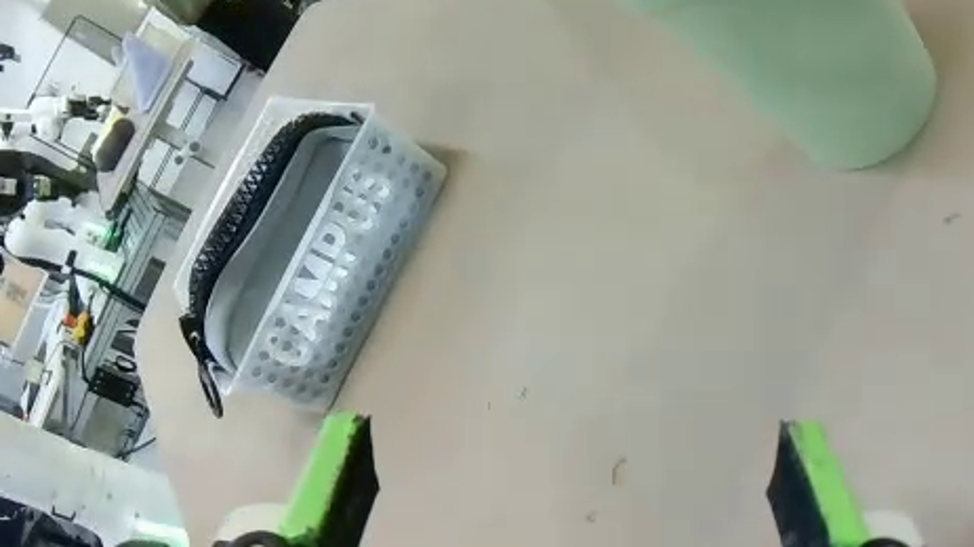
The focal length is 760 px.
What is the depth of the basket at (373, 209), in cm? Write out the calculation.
Real size ~ 20.5 cm
Edges: (226, 394), (369, 108)
Size in the image = sqrt((369 - 226)**2 + (394 - 108)**2) = 320 px
Distance = focal length * real size / size in the image = 760 * 20.5 / 320 = 48.7 cm
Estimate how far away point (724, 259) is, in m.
0.31
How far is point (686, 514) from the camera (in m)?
0.26
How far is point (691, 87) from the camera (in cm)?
37.4
